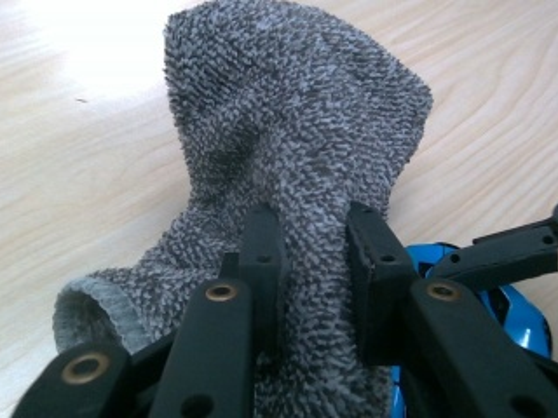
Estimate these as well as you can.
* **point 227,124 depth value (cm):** 9.6
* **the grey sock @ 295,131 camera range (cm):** 9.1
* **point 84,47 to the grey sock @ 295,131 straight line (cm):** 16.3
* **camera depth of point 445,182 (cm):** 20.0
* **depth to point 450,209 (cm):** 19.2
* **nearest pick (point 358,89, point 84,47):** point 358,89
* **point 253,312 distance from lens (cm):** 6.5
